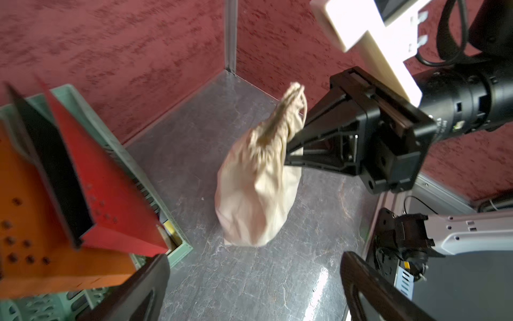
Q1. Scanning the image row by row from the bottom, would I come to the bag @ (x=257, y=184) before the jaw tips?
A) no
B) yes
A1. A)

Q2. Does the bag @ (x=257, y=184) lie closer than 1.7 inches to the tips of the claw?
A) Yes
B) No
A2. B)

